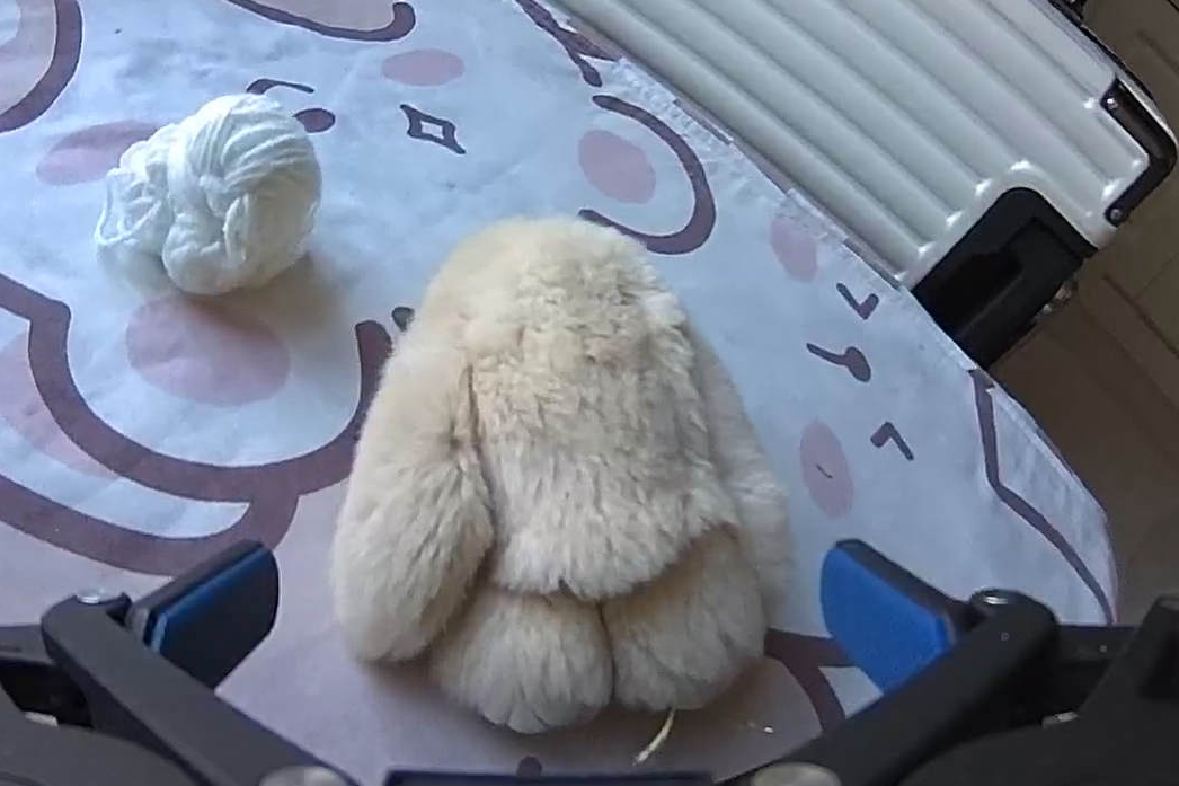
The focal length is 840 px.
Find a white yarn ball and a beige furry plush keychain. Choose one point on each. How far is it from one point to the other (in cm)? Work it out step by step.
White yarn ball: at (215, 196), depth ≈ 22.8 cm
Beige furry plush keychain: at (567, 522), depth ≈ 18.9 cm
Offset in the image plane ≈ 13.1 cm
Depth offset = 22.8 - 18.9 = 3.9 cm
Distance = √(offset in the image plane² + depth offset²) = √(13.1² + 3.9²) = 13.7 cm
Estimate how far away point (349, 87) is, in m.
0.36
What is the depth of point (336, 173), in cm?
31.8
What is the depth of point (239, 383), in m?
0.24
